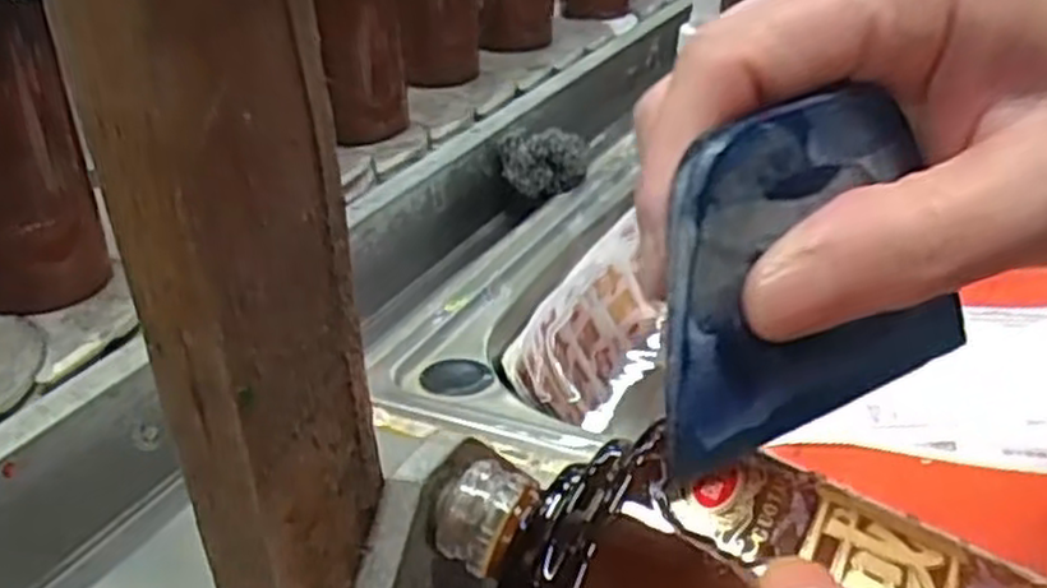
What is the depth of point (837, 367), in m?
0.18
